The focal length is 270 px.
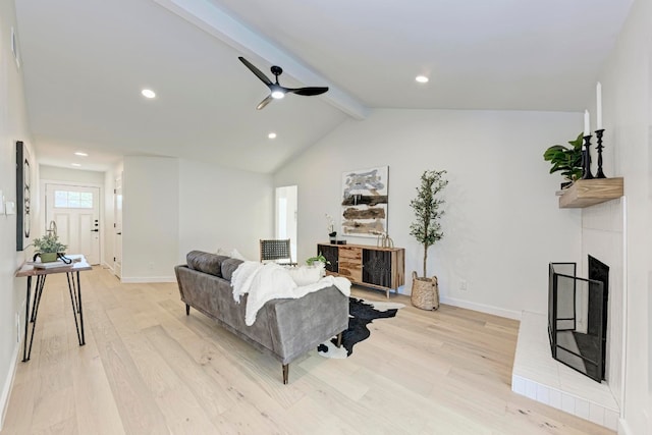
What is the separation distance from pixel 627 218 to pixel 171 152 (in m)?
5.90

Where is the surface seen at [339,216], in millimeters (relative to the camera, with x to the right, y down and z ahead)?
(269, -20, 5211)

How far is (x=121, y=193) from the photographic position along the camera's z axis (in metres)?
5.23

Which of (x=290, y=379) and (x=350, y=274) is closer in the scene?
(x=290, y=379)

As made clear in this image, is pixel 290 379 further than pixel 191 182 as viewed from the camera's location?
No

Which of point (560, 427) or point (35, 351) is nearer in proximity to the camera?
point (560, 427)

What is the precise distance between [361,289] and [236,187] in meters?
3.67

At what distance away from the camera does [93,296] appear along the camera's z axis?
4117mm

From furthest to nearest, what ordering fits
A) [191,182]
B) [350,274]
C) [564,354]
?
1. [191,182]
2. [350,274]
3. [564,354]

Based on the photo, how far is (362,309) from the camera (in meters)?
3.67

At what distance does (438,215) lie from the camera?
12.9ft

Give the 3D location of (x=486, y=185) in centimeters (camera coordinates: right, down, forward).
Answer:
(215, -42, 357)

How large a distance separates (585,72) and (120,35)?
4.20 meters

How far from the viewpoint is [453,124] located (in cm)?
383

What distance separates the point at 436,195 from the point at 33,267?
467cm

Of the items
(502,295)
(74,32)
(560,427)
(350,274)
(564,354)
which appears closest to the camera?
(560,427)

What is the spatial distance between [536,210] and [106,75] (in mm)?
5312

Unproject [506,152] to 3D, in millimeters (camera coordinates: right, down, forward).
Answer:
(2320, -837, 3422)

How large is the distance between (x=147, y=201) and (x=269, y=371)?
4433 mm

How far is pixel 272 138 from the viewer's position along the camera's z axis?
203 inches

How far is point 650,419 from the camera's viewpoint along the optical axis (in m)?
1.24

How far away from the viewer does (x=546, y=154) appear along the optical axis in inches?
95.8

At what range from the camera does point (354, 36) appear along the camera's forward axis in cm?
228
